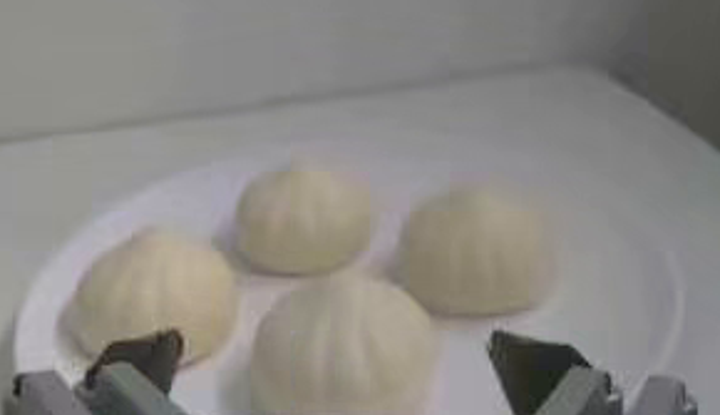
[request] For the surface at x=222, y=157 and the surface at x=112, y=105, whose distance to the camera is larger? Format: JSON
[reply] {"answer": "surface at x=112, y=105"}
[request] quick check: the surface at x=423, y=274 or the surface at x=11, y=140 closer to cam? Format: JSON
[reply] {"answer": "surface at x=423, y=274"}
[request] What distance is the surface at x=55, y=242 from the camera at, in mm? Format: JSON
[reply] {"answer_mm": 511}
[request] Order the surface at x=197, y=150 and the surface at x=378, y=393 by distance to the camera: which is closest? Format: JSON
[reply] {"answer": "surface at x=378, y=393"}
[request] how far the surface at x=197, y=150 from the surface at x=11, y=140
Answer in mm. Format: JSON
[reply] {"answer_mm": 167}
